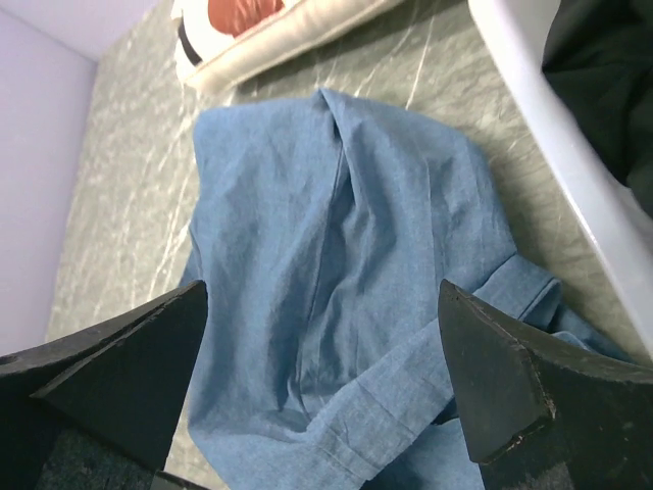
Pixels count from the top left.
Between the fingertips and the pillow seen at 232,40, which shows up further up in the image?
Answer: In the image, the pillow seen at 232,40 appears further up.
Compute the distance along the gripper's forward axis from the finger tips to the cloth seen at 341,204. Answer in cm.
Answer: About 10.1 cm.
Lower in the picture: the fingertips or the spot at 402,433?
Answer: The spot at 402,433 is lower in the picture.
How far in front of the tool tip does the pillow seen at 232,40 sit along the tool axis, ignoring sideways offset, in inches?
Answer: Looks like 11.4 in.
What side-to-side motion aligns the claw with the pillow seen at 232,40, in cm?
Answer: Probably 9.0 cm to the left.
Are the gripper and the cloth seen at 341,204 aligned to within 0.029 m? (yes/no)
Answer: no
